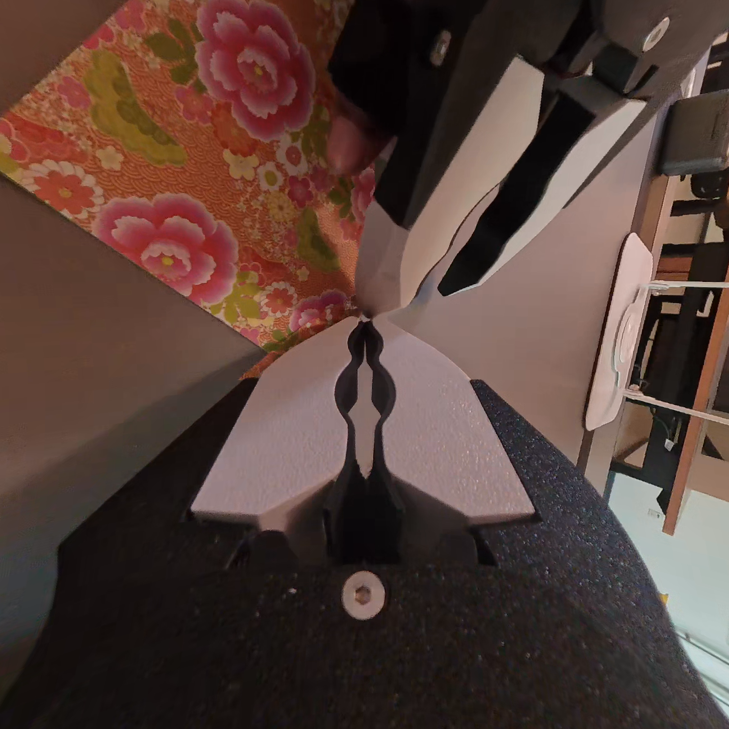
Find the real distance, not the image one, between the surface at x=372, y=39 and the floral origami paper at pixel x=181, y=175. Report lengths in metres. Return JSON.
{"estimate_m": 0.058}
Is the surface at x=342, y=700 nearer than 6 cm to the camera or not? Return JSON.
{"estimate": true}
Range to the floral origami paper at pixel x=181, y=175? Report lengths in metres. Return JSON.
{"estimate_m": 0.093}
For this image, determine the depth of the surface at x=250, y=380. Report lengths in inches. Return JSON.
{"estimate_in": 3.7}
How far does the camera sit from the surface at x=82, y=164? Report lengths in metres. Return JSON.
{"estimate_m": 0.080}
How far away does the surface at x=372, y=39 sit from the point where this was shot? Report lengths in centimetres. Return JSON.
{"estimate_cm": 8.1}
